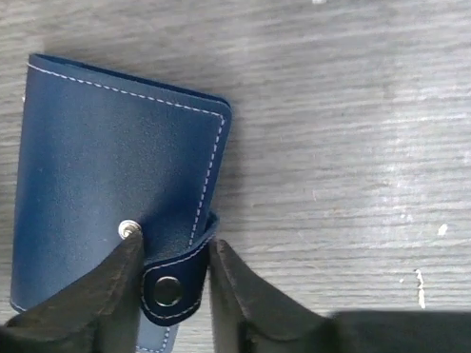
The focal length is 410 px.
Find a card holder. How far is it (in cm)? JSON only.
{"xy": [124, 133], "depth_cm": 13.8}
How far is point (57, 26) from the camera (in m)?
0.152
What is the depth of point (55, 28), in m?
0.152
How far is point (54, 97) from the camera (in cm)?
14.0
